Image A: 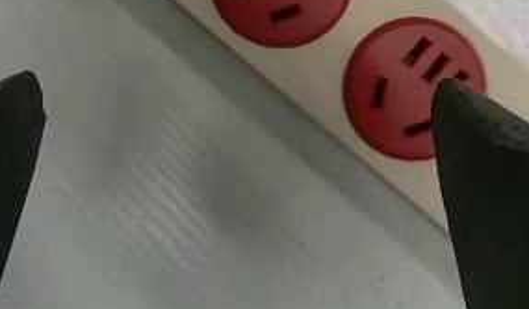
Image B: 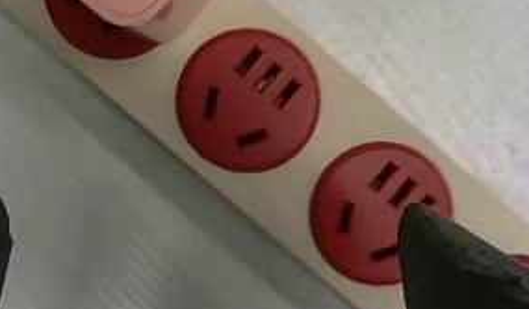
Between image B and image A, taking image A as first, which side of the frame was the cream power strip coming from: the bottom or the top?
The top
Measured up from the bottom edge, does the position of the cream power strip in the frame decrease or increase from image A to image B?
Decrease
